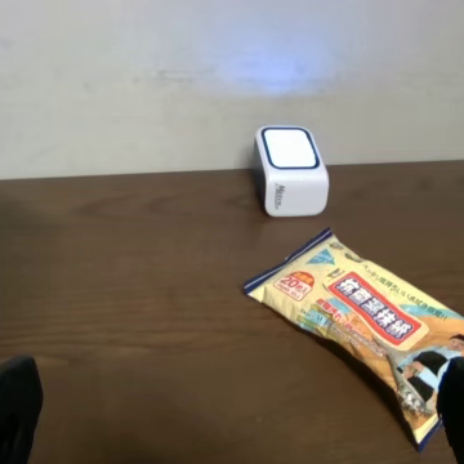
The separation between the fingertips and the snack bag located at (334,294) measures 31.3 cm.
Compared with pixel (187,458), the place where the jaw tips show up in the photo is higher.
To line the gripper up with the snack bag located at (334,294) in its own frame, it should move 9.1 cm to the right and 15.3 cm down.
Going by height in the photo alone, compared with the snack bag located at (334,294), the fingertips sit lower.
